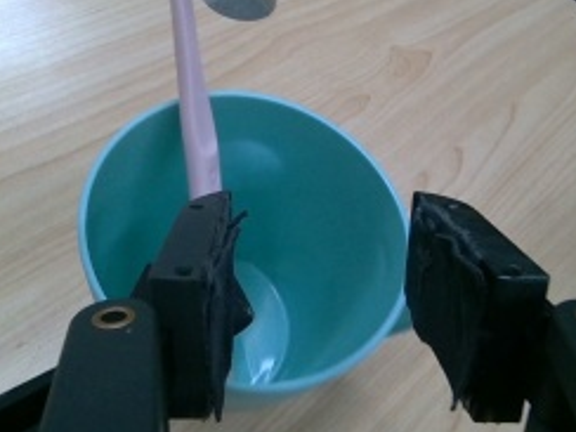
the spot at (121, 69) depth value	28 cm.
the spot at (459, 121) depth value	33 cm.
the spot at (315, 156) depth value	16 cm.
